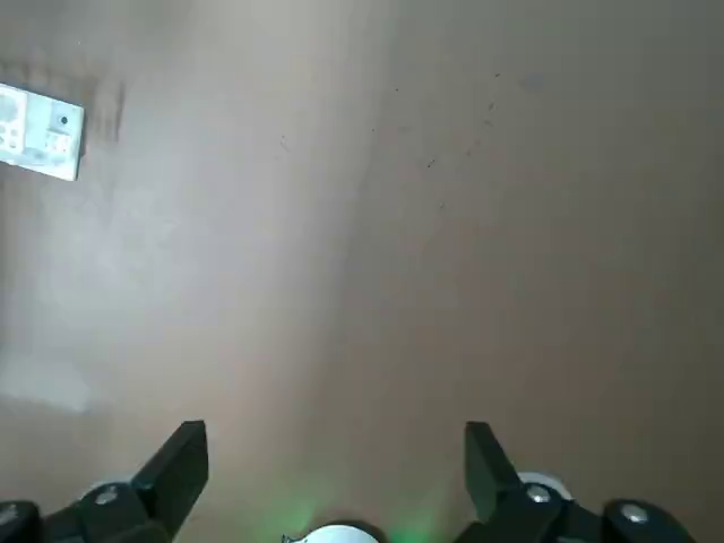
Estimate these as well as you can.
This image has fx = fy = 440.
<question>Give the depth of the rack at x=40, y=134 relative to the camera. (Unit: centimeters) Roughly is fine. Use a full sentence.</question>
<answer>The camera is separated from the rack at x=40, y=134 by 58 centimetres.</answer>
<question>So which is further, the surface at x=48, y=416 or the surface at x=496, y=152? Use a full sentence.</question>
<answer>Comparing the surface at x=496, y=152 and the surface at x=48, y=416, the more distant object is the surface at x=48, y=416.</answer>
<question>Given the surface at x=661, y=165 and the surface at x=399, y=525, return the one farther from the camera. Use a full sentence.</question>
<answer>Comparing the surface at x=399, y=525 and the surface at x=661, y=165, the more distant object is the surface at x=399, y=525.</answer>
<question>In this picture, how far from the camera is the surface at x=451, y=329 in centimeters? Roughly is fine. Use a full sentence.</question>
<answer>Relative to the camera, the surface at x=451, y=329 sits at a depth of 59 centimetres.</answer>
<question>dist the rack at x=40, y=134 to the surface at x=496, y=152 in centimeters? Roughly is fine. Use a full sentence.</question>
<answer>Going straight from the rack at x=40, y=134 to the surface at x=496, y=152 covers 60 centimetres.</answer>
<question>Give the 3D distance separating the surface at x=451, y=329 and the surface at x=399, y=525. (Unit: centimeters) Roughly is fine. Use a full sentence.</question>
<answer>Between the surface at x=451, y=329 and the surface at x=399, y=525, the distance is 32 centimetres.</answer>
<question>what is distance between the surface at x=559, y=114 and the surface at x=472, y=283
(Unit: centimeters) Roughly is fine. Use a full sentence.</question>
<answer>As the crow flies, the surface at x=559, y=114 to the surface at x=472, y=283 is 23 centimetres.</answer>
